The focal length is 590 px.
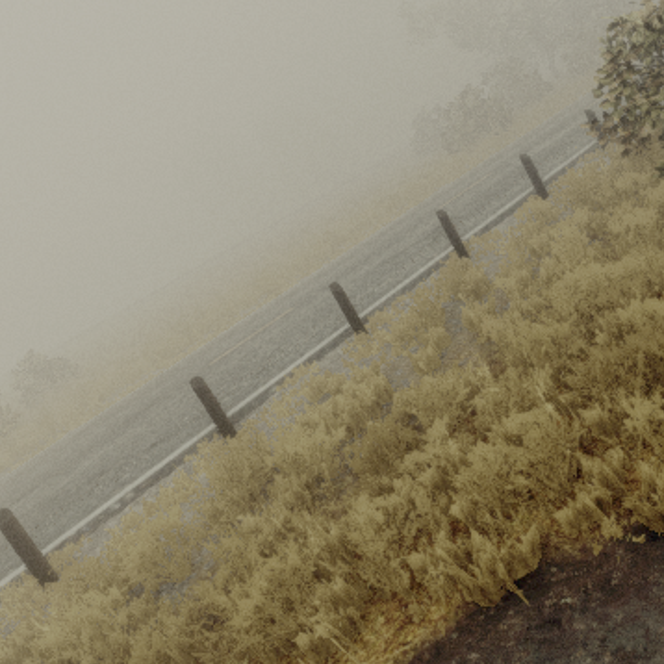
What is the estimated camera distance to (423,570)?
4.43 meters

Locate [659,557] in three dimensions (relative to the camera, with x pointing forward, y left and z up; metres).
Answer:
(3.58, -1.95, -1.31)

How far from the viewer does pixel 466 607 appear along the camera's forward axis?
412 cm

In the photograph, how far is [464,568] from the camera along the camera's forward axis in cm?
437

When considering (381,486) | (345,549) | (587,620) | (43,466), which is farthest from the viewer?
(43,466)

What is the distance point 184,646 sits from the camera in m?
5.13

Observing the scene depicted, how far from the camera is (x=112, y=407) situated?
15426 mm

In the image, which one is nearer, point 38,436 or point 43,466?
point 43,466

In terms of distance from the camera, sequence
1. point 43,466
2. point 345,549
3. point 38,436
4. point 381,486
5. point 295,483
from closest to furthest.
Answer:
1. point 345,549
2. point 381,486
3. point 295,483
4. point 43,466
5. point 38,436

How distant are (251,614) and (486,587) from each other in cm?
158

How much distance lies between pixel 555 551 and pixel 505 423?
3.81 ft

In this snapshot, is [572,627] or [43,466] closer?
[572,627]

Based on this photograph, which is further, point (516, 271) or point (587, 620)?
point (516, 271)

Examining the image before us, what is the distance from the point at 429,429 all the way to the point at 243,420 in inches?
172

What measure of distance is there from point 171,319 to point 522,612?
24.6m

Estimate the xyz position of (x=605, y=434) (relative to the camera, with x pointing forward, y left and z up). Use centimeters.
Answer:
(462, -215, -78)

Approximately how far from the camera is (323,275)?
1606 cm

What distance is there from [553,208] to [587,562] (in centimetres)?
810

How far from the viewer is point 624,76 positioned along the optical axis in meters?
7.43

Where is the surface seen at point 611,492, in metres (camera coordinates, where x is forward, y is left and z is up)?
(3.94, -1.85, -1.03)

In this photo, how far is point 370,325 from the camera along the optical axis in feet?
31.9

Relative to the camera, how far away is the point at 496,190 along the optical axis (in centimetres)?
1412
